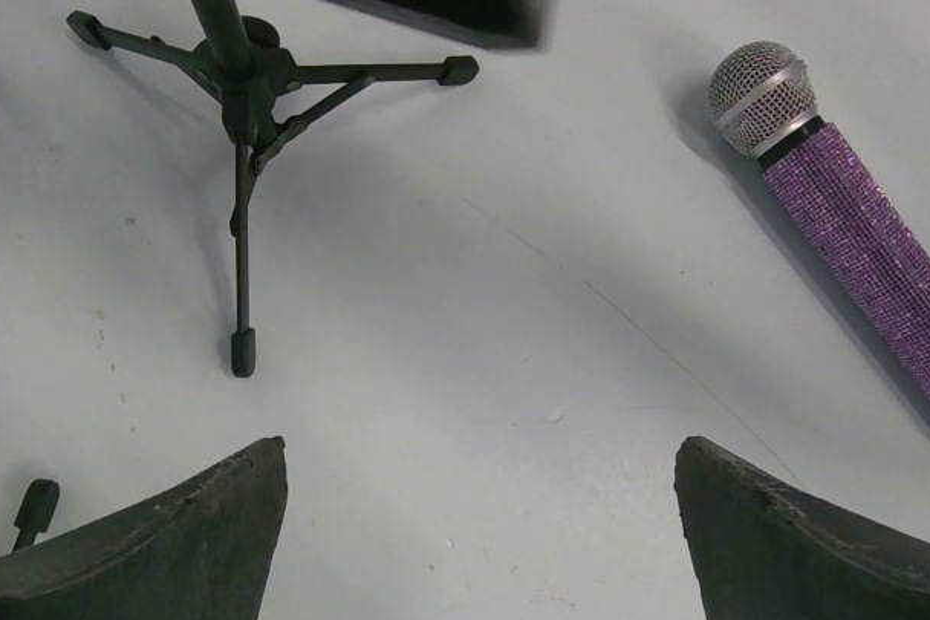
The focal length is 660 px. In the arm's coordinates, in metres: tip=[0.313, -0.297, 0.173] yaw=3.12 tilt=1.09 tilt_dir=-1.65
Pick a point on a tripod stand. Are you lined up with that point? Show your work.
Tripod stand: pixel (237, 65)
Going straight down, the gripper lands at: (443, 485)
Offset right in the image ≈ -0.085 m
Offset up in the image ≈ 0.155 m
Image right, in the arm's axes = (cos(yaw), sin(yaw)) = (cos(3.12), sin(3.12)) = (-1.000, 0.022)
Image up, in the arm's axes = (-sin(yaw), cos(yaw)) = (-0.022, -1.000)
Move = offset right * image right + offset up * image up = -0.085 * (-1.000, 0.022) + 0.155 * (-0.022, -1.000) = (0.082, -0.157) m
New position = tip + move = (0.313, -0.297) + (0.082, -0.157) = (0.395, -0.454) m
Length of the move = sqrt(0.082^2 + (-0.157)^2) = 0.177 m
Lined up (within 0.02 m)? 0.177 >= 0.02, so no
